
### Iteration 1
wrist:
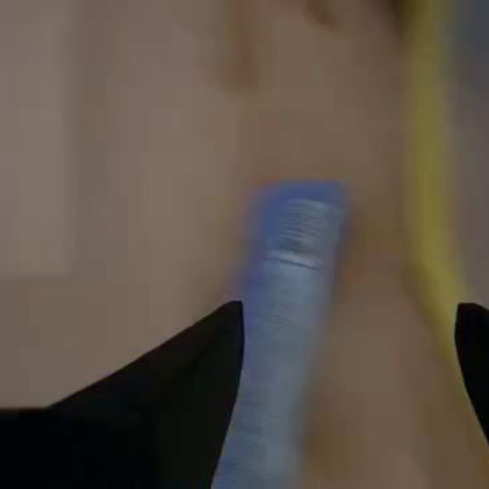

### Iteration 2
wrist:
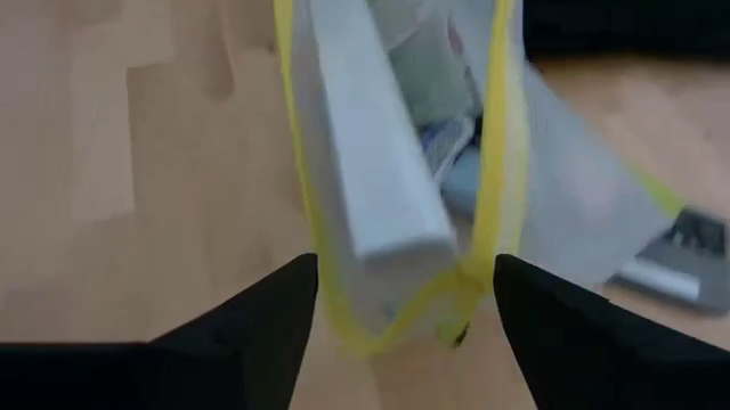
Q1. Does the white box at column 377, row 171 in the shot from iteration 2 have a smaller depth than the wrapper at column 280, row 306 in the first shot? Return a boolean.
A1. true

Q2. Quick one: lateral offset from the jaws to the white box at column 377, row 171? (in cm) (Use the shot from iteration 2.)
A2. left: 0.7 centimeters

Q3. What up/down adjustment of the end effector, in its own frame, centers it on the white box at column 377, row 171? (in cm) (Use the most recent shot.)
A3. up: 2.0 centimeters

